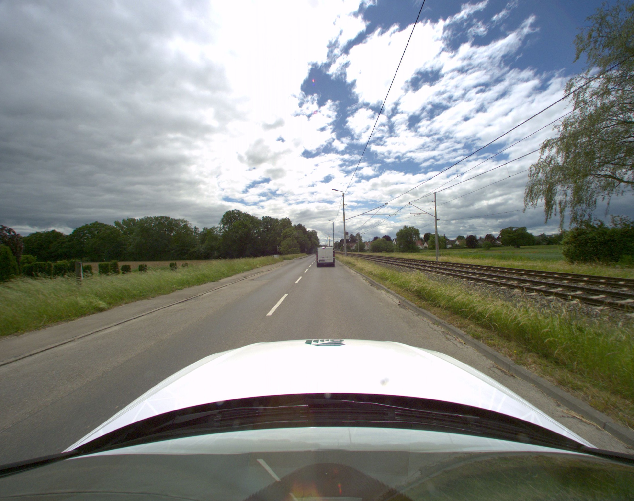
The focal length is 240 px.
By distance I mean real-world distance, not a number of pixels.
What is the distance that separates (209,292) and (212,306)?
3491mm

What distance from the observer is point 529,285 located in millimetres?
9891

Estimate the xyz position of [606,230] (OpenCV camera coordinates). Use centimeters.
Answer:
(2054, -135, 1707)

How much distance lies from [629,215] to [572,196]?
4.46 metres

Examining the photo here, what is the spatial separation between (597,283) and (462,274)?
5.67 m

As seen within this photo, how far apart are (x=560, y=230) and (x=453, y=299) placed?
21.4 m

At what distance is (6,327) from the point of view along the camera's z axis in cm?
519

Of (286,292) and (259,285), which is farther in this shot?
(259,285)

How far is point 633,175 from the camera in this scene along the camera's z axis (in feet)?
58.5

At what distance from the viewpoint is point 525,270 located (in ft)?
46.6

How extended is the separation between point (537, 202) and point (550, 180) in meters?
1.77

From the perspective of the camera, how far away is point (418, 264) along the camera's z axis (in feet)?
72.5

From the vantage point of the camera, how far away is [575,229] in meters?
18.9

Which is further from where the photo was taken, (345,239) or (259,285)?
(345,239)

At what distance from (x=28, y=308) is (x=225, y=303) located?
15.4ft

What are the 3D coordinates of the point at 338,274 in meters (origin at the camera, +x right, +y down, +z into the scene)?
(1.13, 1.68, 15.86)

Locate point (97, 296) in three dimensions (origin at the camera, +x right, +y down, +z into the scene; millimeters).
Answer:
(-7326, 1515, 7753)

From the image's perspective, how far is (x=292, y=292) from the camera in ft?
29.6

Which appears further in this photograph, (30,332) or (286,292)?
(286,292)

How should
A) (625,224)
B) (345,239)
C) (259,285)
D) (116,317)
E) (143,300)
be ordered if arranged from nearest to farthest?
(116,317) → (143,300) → (259,285) → (625,224) → (345,239)

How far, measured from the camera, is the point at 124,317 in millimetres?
6412

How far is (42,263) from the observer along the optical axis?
45.8 ft

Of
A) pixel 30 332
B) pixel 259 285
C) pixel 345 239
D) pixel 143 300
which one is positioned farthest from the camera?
pixel 345 239
